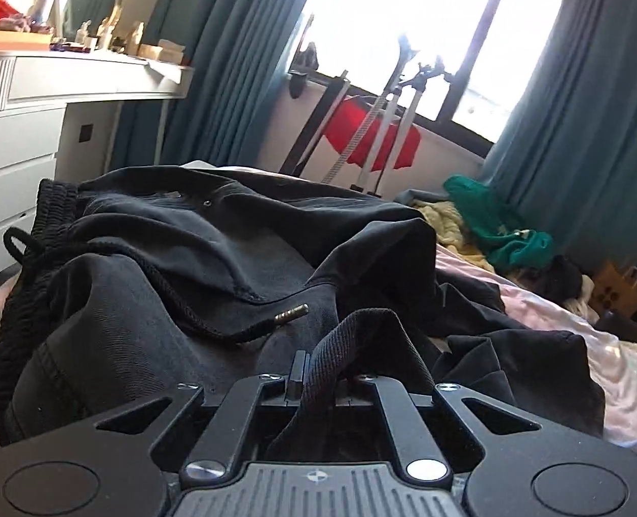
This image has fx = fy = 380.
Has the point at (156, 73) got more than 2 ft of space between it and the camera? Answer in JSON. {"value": true}
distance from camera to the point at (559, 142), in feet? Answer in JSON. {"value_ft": 5.2}
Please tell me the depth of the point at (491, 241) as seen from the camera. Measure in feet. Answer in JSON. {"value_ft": 5.1}
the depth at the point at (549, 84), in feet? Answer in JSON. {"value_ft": 5.0}
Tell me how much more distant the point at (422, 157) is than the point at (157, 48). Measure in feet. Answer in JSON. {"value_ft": 1.1}
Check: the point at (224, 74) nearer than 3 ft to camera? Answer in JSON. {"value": false}
